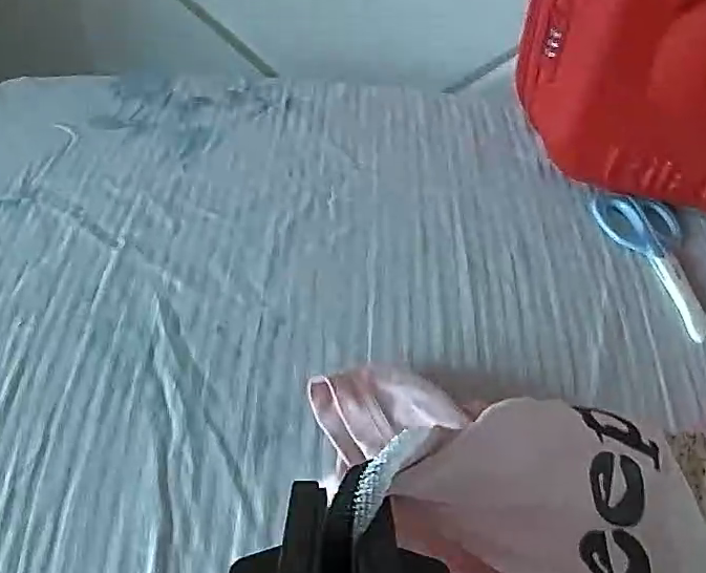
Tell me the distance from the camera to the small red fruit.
Not in this picture
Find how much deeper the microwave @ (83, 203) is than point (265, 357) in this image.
Not in this picture
Taking depth into account, what's the distance between the scissors @ (655, 252) and point (236, 483)?
Approximately 11.6 inches
Please tell me the depth of point (40, 141) as seen from the camera.
Approximately 16.2 inches
